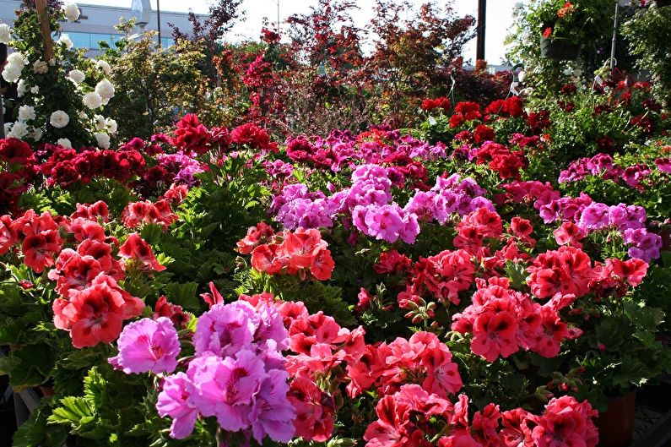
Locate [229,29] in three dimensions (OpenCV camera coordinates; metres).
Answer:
(-3.48, -6.35, 19.45)

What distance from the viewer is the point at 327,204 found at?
8.95ft

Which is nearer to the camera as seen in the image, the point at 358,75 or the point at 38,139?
the point at 38,139

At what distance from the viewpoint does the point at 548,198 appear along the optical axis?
11.4ft

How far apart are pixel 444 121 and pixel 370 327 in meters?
5.12

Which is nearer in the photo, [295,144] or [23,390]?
[23,390]

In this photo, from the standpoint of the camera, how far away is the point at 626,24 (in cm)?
1102

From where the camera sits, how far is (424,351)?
1.43 m

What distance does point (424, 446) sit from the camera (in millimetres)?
1293

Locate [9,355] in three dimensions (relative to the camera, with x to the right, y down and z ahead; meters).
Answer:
(-1.03, 0.42, 1.88)

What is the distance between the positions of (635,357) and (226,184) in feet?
6.62

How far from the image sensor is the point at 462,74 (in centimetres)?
1257

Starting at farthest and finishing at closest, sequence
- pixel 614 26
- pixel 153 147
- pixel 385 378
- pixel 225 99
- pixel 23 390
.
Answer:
pixel 225 99
pixel 614 26
pixel 153 147
pixel 23 390
pixel 385 378

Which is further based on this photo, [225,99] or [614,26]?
[225,99]

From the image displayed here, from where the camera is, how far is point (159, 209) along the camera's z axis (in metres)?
2.66

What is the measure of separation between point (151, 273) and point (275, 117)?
7.86m

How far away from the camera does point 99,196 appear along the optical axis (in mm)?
3445

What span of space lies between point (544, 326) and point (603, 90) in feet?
23.7

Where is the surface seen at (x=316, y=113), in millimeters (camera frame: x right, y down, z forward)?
(-274, -1547, 8391)

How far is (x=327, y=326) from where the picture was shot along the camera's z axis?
1429 mm

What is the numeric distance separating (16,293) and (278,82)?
856 cm

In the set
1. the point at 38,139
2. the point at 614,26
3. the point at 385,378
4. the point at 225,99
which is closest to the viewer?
the point at 385,378

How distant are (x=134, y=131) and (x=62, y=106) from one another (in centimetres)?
291
